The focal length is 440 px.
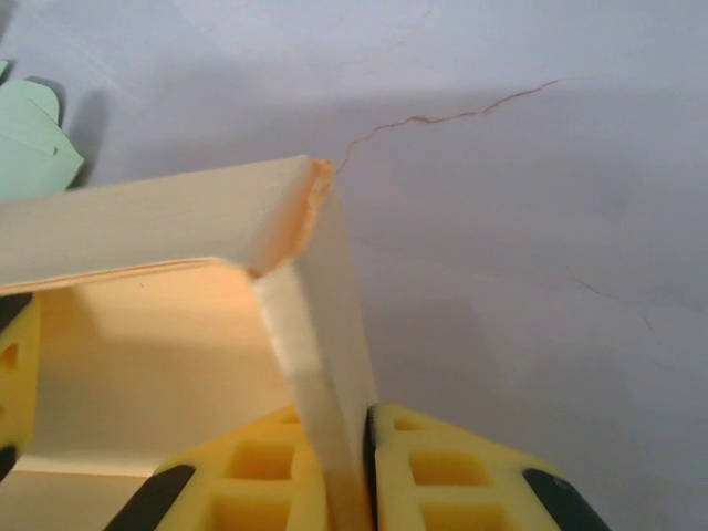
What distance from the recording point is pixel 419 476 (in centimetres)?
6.9

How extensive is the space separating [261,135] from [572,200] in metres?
0.12

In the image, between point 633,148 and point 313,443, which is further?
point 633,148

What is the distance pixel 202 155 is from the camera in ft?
0.65

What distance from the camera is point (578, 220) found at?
125 millimetres

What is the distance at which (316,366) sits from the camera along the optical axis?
0.194ft

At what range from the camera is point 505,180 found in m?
0.14

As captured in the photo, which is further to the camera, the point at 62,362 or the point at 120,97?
the point at 120,97

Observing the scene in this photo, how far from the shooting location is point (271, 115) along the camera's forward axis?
7.36 inches

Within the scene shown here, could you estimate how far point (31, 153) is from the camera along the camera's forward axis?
0.864ft

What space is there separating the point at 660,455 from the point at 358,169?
123 mm

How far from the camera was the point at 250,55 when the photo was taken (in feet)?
0.67

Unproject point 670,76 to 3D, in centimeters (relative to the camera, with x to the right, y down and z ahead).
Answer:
(9.2, -5.5, 12.4)

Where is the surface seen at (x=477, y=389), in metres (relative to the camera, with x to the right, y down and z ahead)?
(0.036, 0.036, 0.125)

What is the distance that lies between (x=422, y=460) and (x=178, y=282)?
66 mm

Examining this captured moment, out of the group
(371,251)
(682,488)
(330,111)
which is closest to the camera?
(682,488)

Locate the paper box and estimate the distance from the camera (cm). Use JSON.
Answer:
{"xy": [145, 333], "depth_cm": 10.8}

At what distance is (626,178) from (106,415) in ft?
0.53
